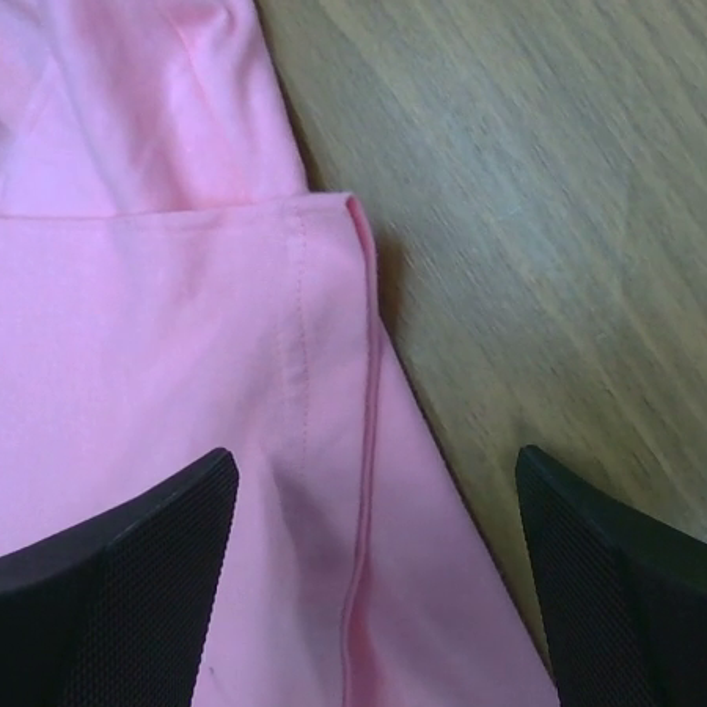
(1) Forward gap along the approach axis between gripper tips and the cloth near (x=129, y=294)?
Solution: 5.1 centimeters
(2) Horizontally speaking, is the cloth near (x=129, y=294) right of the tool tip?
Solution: no
